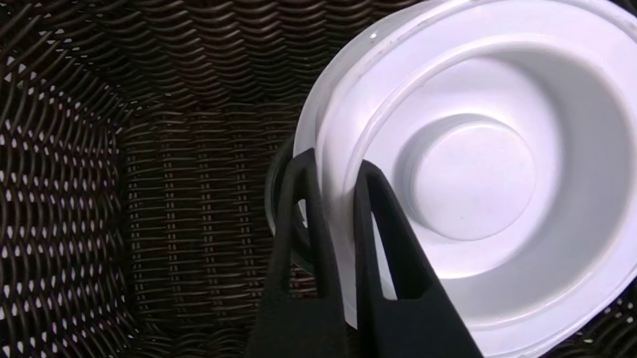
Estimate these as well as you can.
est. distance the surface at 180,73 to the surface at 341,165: 130 millimetres
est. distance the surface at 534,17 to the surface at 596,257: 77 millimetres
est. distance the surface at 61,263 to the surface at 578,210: 213 millimetres
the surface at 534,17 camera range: 127 millimetres
